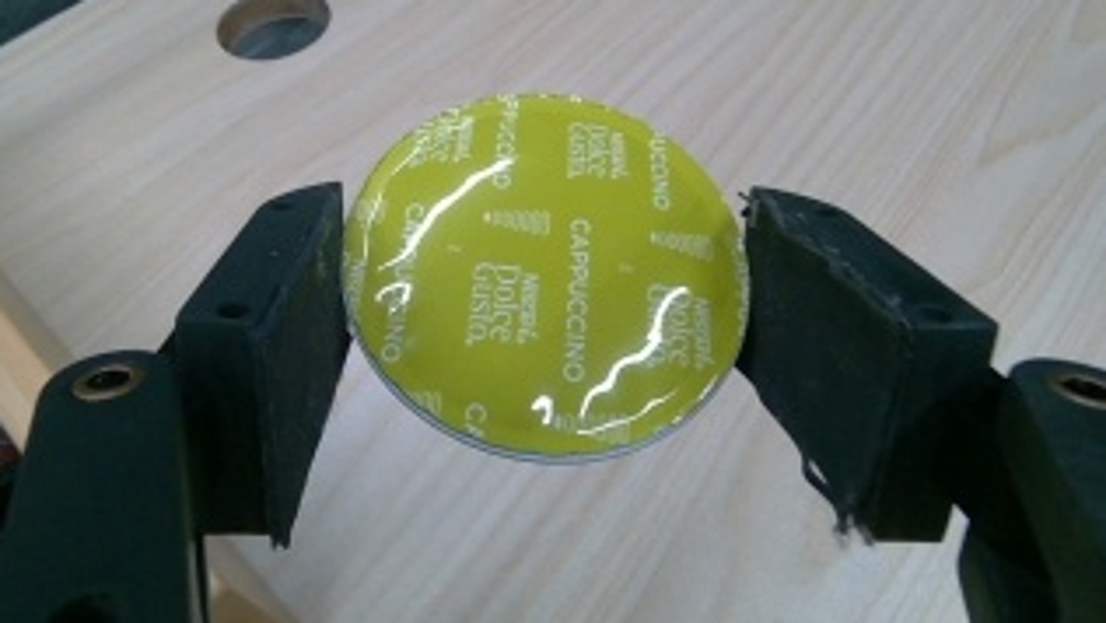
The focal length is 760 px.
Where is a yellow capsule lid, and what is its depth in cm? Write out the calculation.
Pixel: (544, 278)
Opposite edges: (344, 278), (743, 278)
Apparent span = 743 − 344 = 399 px
Real span ≈ 4.5 cm
Distance from the camera = focal length × real span ÷ apparent span = 760 × 4.5 ÷ 399 = 8.6 cm
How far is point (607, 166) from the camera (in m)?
0.09
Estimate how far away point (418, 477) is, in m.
0.21
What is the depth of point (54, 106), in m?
0.31
